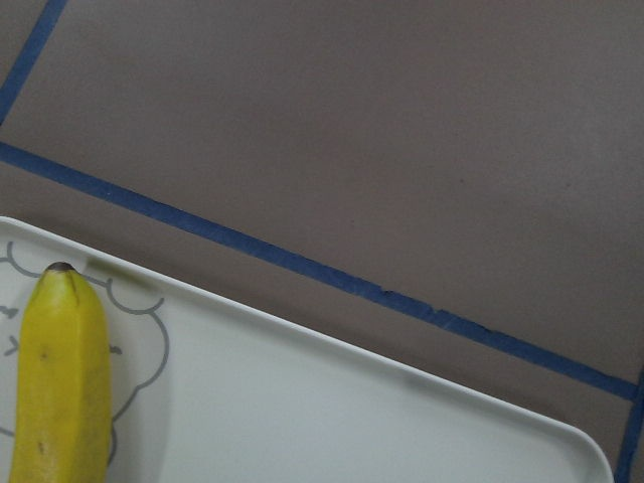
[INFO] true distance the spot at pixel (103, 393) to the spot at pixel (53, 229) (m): 0.093
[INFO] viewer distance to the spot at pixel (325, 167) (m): 0.271
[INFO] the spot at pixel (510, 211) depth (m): 0.279
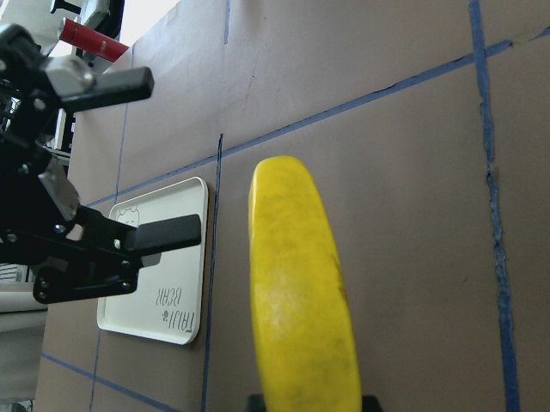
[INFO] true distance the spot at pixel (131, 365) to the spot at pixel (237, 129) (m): 0.477
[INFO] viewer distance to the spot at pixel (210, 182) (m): 0.653
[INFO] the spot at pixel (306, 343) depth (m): 0.134
